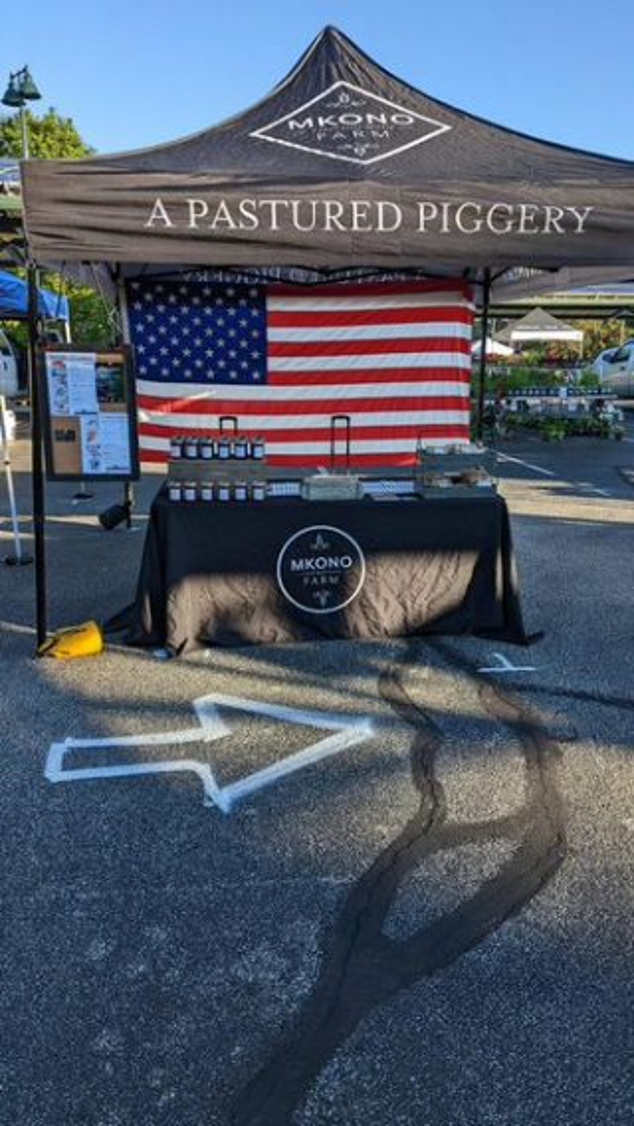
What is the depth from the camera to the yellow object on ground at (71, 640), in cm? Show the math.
Edges: (38, 652), (103, 635)
Real size across the line of sight ≈ 39.3 cm
Size in the image = √((103 − 38)² + (652 − 635)²) = 67 px
Focal length ≈ 830 px
Distance from the camera = focal length × real size ÷ size in the image = 830 × 39.3 ÷ 67 = 486.9 cm
